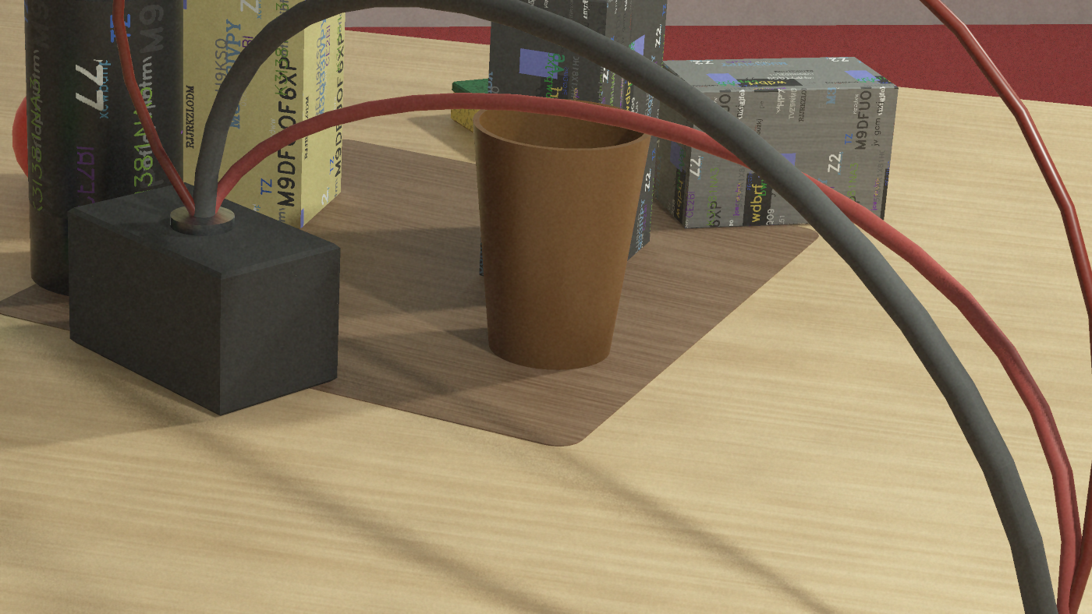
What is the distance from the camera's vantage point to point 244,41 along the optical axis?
4.157 feet

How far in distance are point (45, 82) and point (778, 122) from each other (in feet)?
1.332

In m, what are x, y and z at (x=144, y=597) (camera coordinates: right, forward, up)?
(-0.150, 0.901, -0.109)

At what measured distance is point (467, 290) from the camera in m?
1.224

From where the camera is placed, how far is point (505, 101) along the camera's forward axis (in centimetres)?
100.5

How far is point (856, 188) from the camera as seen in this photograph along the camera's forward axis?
135.2cm

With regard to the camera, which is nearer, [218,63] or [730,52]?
[218,63]

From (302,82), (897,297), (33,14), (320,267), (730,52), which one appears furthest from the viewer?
(730,52)

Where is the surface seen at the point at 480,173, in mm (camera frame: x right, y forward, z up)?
(-30, 1112, 62)

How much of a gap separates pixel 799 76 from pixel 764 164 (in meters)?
0.545

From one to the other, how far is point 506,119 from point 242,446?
0.717 ft

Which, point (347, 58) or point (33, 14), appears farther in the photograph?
point (347, 58)

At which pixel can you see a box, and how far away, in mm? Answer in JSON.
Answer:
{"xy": [796, 118], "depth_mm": 1326}

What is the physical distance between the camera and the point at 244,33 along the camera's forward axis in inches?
49.82

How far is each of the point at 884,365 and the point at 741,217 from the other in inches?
7.96

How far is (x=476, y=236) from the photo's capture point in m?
1.302

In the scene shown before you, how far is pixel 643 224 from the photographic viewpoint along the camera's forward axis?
1291mm

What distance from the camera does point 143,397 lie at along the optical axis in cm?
107.5
